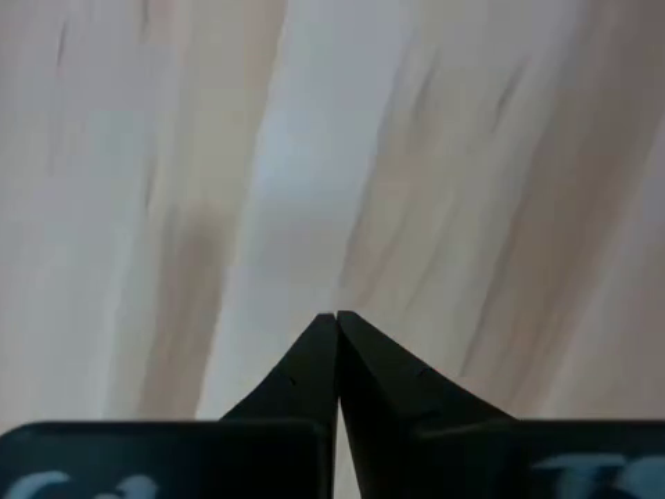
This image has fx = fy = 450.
Say the depth of pixel (481, 178).
A: 16.2 cm
B: 31.2 cm
C: 8.4 cm
A

Is pixel (394, 369) more in the foreground than pixel (320, 287)?
A: No
B: Yes
B

Where along the depth axis is pixel (492, 121), counting from the camera?
A: 28.6 cm
B: 15.9 cm
C: 92.7 cm
D: 51.5 cm
B

Pixel (250, 246) — depth?
A: 8.8 cm
B: 17.5 cm
B

What's the as-the-crow-flies distance from pixel (241, 31) to pixel (534, 183)?
A: 5.3 cm
B: 11.7 cm
B

How much distance separates the camera from pixel (534, 183)?
A: 33.1 cm
B: 16.1 cm
B

Depth reading at pixel (241, 31)?
A: 3.7 cm
B: 7.7 cm
C: 16.1 cm
D: 1.8 cm
C

How far does pixel (394, 369) sit from pixel (250, 246)?
A: 11.1 cm
B: 7.5 cm
A

